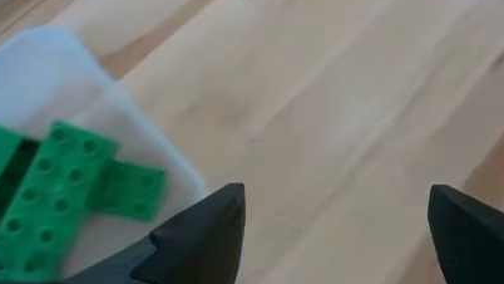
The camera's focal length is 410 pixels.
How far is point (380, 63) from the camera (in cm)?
30.5
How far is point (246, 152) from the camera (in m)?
0.277
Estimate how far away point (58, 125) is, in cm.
21.4
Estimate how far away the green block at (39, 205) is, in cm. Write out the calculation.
Real size ≈ 3.4 cm
Endpoints: (16, 195), (81, 224)
Size in the image = √((81 - 16)² + (224 - 195)²) = 71 px
Depth = focal length × real size / size in the image = 410 × 3.4 / 71 = 19.6 cm
